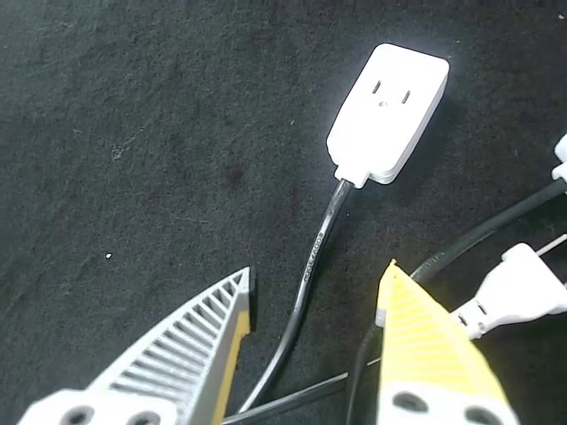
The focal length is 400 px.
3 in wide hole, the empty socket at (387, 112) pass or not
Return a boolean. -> True
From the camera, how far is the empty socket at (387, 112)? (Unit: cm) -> ~15 cm
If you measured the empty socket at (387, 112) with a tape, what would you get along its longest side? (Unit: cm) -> ~5 cm
